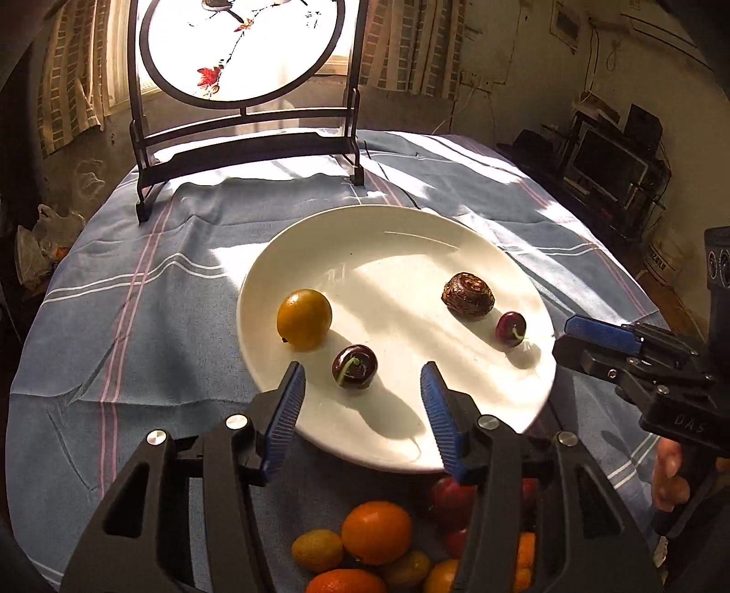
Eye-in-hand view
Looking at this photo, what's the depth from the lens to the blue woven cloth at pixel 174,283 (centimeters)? 21.4 centimeters.
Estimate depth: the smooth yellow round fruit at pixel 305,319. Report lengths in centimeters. Its depth is about 18.2 centimeters.
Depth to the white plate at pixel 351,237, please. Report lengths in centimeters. Looks like 28.0 centimeters.
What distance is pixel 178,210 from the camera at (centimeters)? Estimated at 30.9 centimeters.
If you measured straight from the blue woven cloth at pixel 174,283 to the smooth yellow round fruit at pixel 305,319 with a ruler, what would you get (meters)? My estimate is 0.140 meters.
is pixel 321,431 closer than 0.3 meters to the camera Yes.
